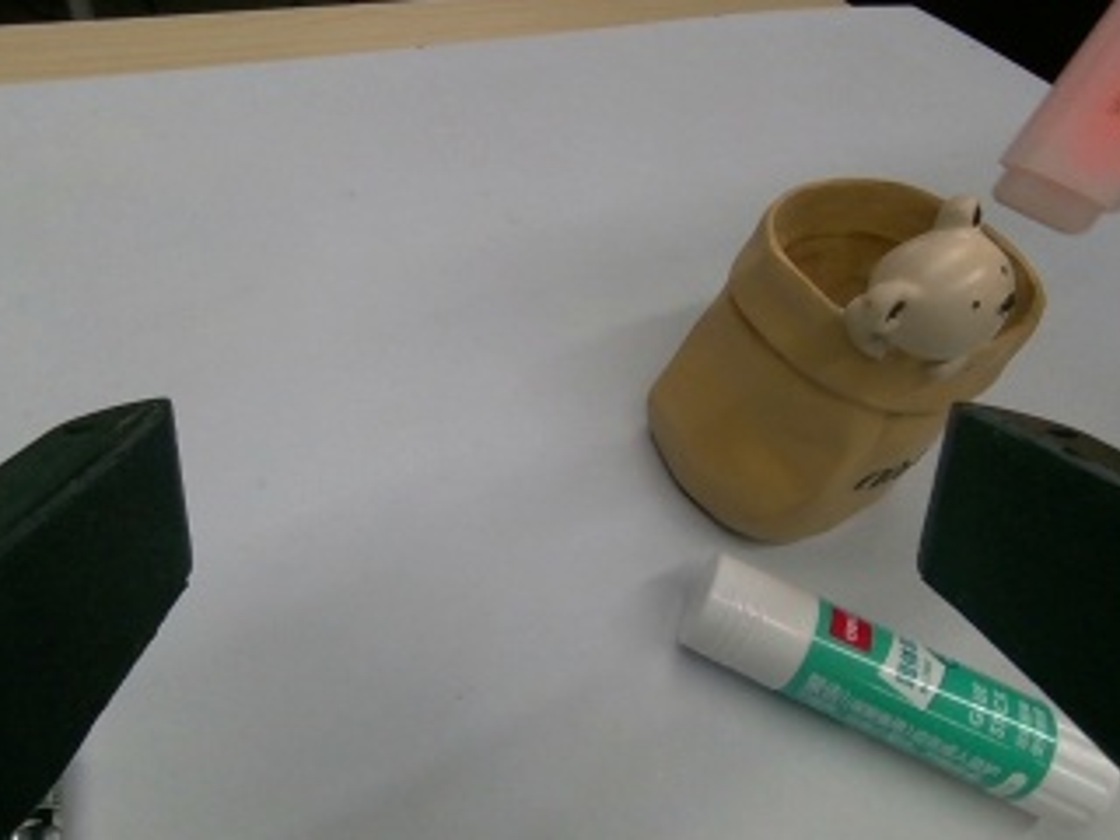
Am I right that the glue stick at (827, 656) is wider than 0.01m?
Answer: Yes
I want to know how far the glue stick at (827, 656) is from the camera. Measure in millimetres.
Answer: 177mm
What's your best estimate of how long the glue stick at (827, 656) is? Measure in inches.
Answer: 4.0in
